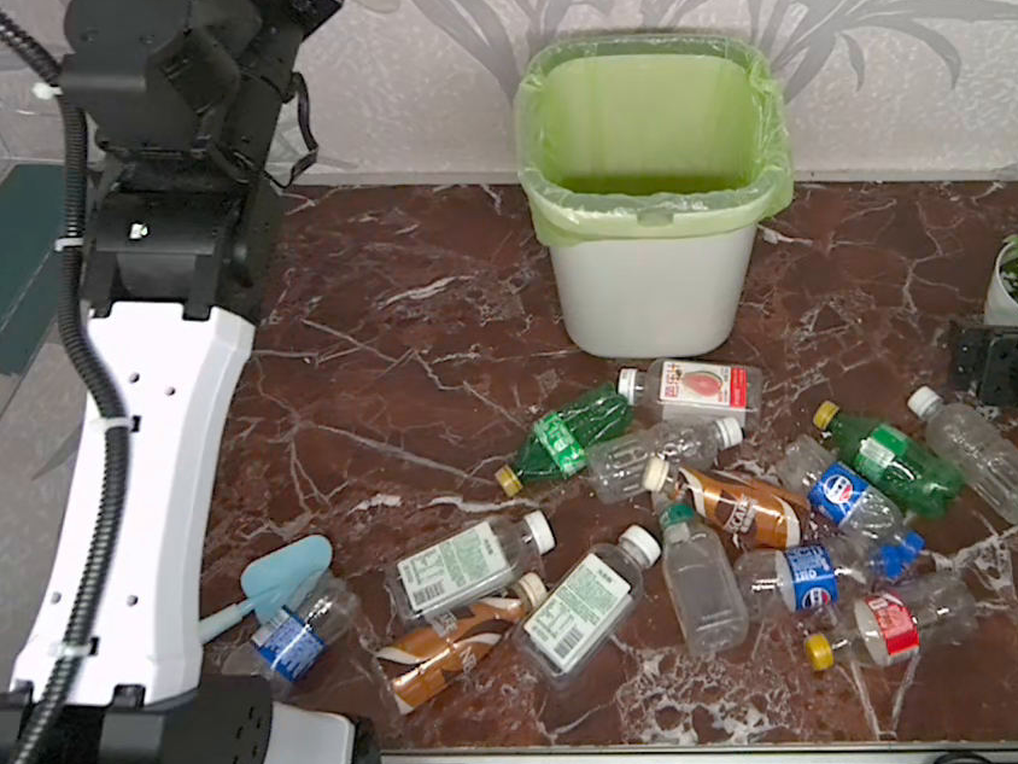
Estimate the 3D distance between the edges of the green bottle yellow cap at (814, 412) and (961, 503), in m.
0.17
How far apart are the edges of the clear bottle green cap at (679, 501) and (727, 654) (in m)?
0.14
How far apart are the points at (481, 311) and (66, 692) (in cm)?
73.3
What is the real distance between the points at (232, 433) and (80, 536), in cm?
63.4
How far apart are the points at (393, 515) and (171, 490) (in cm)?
54.2
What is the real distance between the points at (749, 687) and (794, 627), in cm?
7.2
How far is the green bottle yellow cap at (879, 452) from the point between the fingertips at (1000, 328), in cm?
17.5
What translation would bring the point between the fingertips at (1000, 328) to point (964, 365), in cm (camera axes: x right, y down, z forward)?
-6.2, 2.6, -7.4
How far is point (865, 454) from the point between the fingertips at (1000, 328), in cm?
18.7
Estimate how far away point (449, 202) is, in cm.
122.8
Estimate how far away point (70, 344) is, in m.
0.42
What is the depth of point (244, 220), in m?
0.46
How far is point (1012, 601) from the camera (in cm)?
87.3
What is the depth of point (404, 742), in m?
0.79
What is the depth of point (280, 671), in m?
0.79
